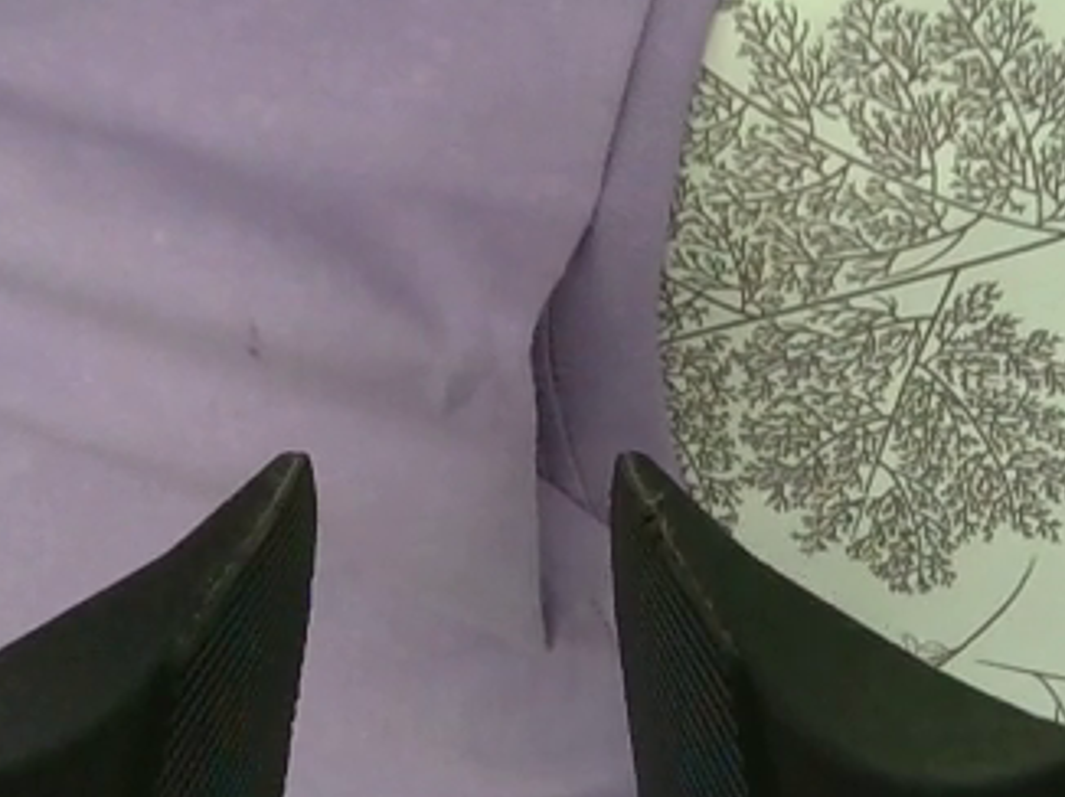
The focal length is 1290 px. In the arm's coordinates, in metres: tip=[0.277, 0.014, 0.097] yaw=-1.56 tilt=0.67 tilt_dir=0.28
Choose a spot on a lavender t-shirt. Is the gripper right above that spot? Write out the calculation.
Lavender t-shirt: at (66, 8)
Where the gripper would land: (561, 321)
Error right in the image ≈ -0.093 m
Error up in the image ≈ 0.054 m
Image right, in the arm's axes = (cos(yaw), sin(yaw)) = (cos(-1.56), sin(-1.56)) = (0.011, -1.000)
Image up, in the arm's axes = (-sin(yaw), cos(yaw)) = (1.000, 0.011)
Move = error right · image right + error up · image up = -0.093 · (0.011, -1.000) + 0.054 · (1.000, 0.011) = (0.053, 0.094) m
Target = tip + move = (0.277, 0.014) + (0.053, 0.094) = (0.330, 0.108) m
Distance to move = √(0.053² + 0.094²) = 0.108 m
Lined up (within 0.02 m)? 0.108 ≥ 0.02, so no
